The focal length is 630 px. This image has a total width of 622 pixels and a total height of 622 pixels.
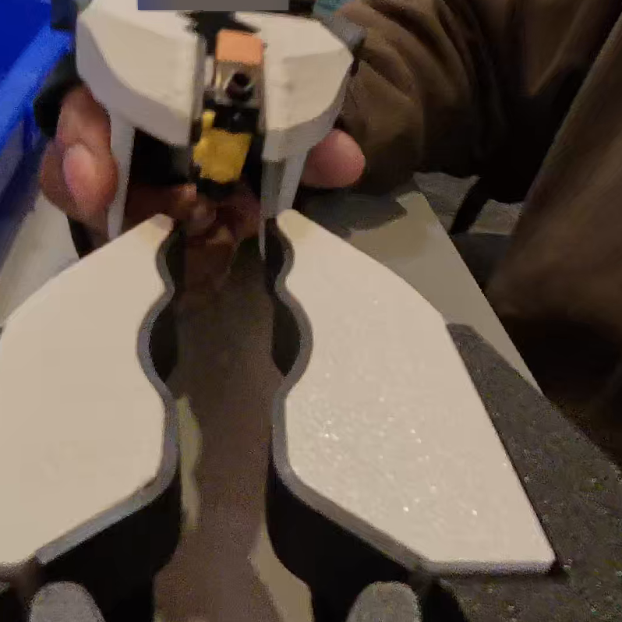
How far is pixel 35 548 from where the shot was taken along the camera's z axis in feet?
0.207

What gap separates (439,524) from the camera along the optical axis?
7.1 cm

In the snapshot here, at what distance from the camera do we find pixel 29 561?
0.203ft

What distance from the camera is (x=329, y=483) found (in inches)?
2.90

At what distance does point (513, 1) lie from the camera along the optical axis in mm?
374

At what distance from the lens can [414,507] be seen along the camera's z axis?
0.073 meters

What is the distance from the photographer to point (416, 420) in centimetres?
8.3

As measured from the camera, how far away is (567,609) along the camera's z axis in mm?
65
